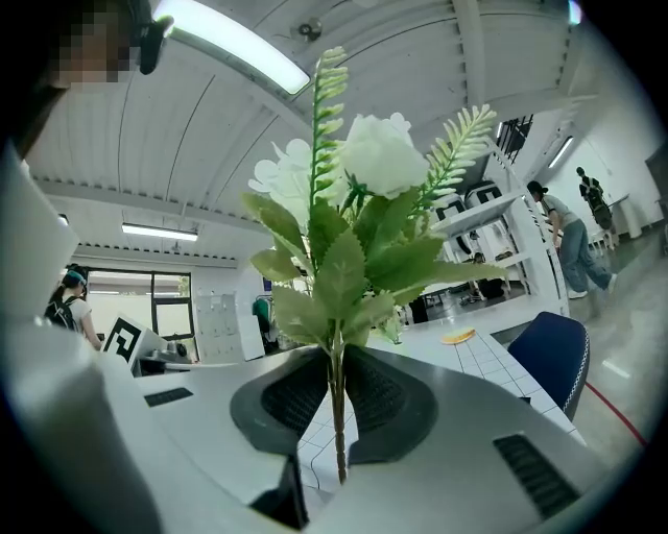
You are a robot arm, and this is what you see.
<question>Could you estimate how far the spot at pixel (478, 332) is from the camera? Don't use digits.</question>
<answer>Fifty-seven centimetres</answer>
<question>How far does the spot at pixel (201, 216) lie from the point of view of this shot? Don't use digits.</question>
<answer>One hundred ninety-three centimetres</answer>
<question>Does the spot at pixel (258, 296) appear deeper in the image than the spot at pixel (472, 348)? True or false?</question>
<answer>True</answer>
